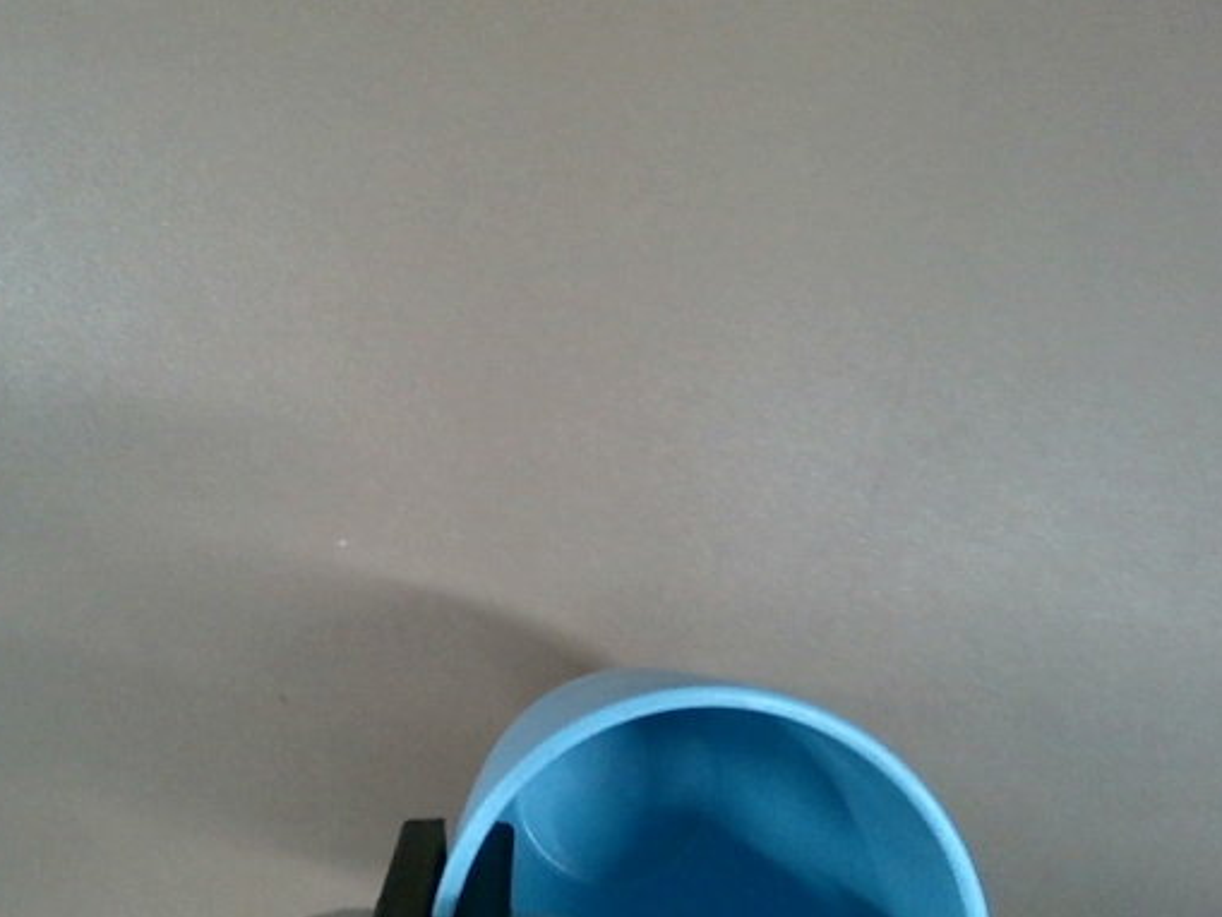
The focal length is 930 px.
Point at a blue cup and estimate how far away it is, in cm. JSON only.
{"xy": [714, 817], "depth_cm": 20.4}
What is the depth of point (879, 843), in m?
0.153
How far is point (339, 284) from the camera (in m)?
0.228
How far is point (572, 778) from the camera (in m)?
0.212
